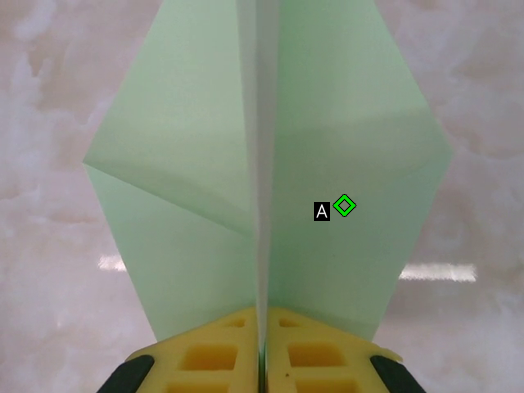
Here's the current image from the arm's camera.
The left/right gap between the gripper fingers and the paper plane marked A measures 2.4 centimeters to the right.
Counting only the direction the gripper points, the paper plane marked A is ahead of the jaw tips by 1.8 centimeters.
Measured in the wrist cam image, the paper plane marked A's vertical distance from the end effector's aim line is 2.9 centimeters up.
